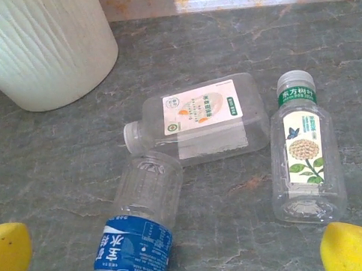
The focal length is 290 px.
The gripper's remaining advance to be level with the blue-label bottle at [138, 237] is 11.2 cm.
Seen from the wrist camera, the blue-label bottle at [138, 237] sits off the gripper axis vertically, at 12.0 cm down.
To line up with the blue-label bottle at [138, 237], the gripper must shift left.
